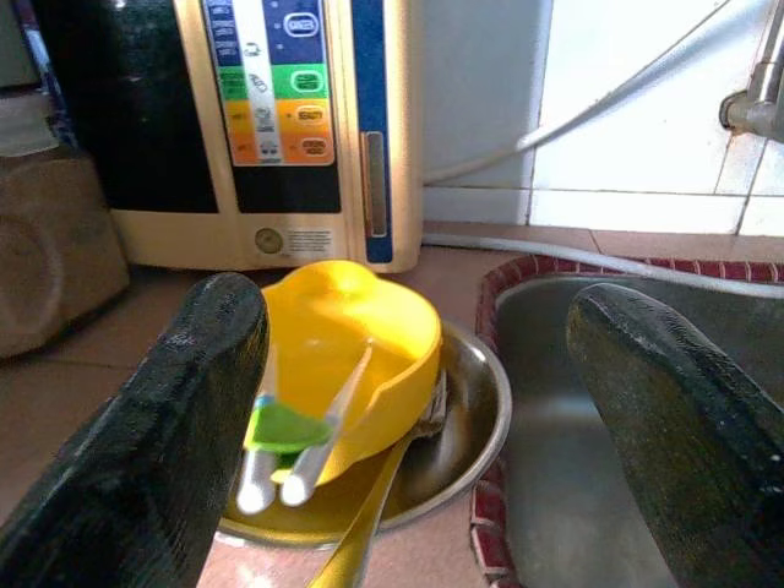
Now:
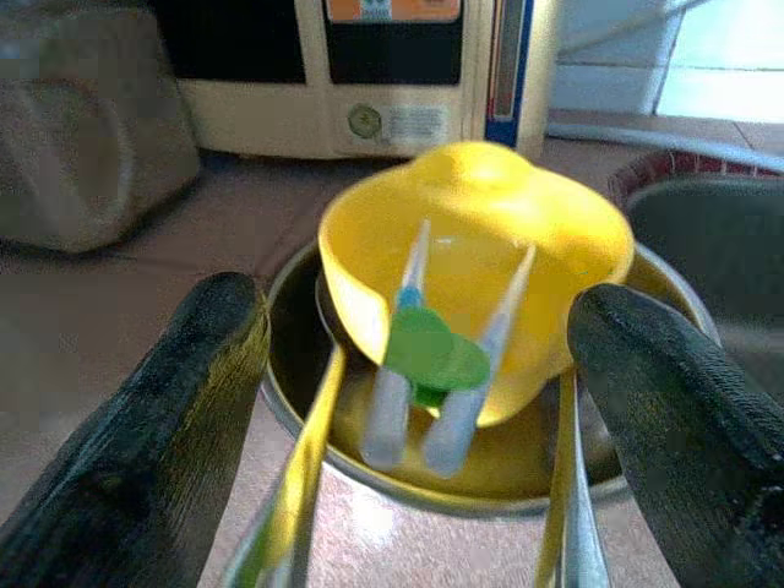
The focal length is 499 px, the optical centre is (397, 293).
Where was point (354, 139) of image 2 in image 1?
[261, 254]
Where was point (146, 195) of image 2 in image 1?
[75, 306]
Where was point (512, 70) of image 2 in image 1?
[381, 200]
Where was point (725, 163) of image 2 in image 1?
[579, 264]
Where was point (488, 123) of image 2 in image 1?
[367, 240]
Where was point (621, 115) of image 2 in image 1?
[500, 226]
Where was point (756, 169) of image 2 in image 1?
[602, 268]
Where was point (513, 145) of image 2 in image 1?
[390, 257]
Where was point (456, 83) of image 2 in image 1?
[339, 211]
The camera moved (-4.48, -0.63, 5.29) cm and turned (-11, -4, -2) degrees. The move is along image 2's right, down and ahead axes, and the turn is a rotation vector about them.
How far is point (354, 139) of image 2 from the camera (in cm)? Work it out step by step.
Same point in image 1: (261, 254)
Lens distortion: small
Corrected for the turn = (261, 254) rotated by (11, 4, 2) degrees = (297, 152)
Parallax in x = 297 - 354 = -57 px
Pixels from centre = 297 - 397 = -100 px
Depth = (focal length · move right - pixels from centre · move ahead) / parallax = (499 · (-4.48) - (-100) · 5.29) / (-57) = (-2235.52 - (-529)) / (-57) = -1706.52 / (-57) = 29.9 cm
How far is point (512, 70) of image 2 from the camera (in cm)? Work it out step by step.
Same point in image 1: (381, 200)
Lens distortion: small
Corrected for the turn = (381, 200) rotated by (11, 4, 2) degrees = (421, 96)
Parallax in x = 421 - 512 = -91 px
Pixels from centre = 421 - 397 = 24 px
Depth = (focal length · move right - pixels from centre · move ahead) / parallax = (499 · (-4.48) - 24 · 5.29) / (-91) = (-2235.52 - 126.96) / (-91) = -2362.48 / (-91) = 26.0 cm
